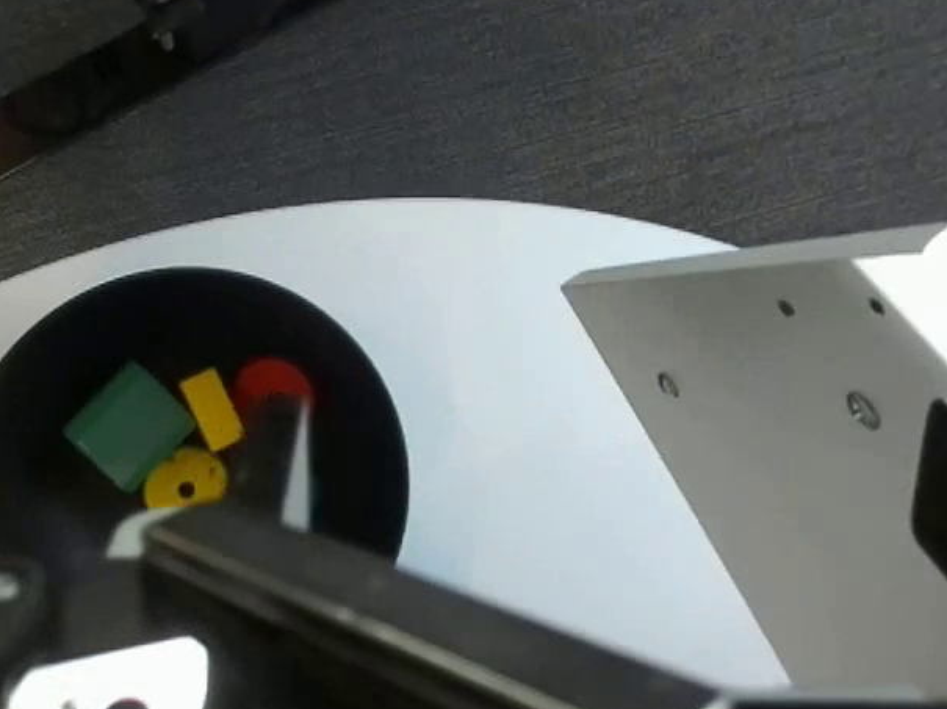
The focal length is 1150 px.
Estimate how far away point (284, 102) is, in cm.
120.4
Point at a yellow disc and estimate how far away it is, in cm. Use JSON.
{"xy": [191, 470], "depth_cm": 48.0}
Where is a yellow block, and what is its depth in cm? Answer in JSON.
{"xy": [205, 396], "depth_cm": 46.6}
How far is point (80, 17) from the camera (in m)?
1.173
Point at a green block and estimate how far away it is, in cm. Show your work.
Pixel: (129, 428)
Edges: (95, 464), (166, 390)
Size in the image = sqrt((166 - 95)^2 + (464 - 390)^2) = 103 px
True size ≈ 4.0 cm
Depth = focal length * true size / size in the image = 1150 * 4.0 / 103 = 44.7 cm
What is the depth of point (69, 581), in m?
0.462
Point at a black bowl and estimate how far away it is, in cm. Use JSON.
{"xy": [185, 321], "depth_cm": 46.1}
